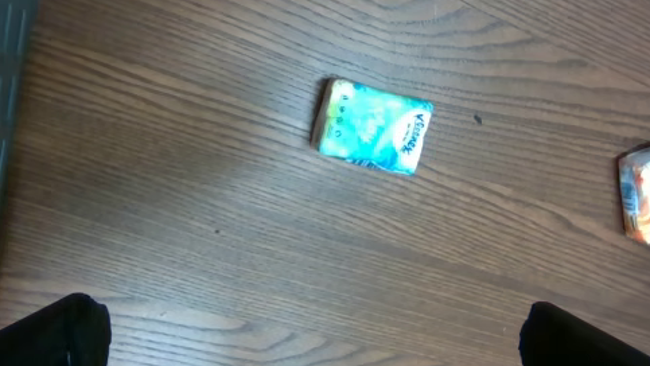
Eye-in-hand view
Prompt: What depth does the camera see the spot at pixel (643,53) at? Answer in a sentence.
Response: The camera sees the spot at pixel (643,53) at a depth of 36.7 centimeters.

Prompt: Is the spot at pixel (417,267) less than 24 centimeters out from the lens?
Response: nope

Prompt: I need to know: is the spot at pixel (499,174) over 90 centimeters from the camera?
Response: nope

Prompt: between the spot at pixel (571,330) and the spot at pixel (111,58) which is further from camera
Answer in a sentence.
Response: From the camera's viewpoint, the farther of the spot at pixel (571,330) and the spot at pixel (111,58) is the spot at pixel (111,58).

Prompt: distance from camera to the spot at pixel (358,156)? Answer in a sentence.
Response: The distance between the lens and the spot at pixel (358,156) is 30.2 centimeters.

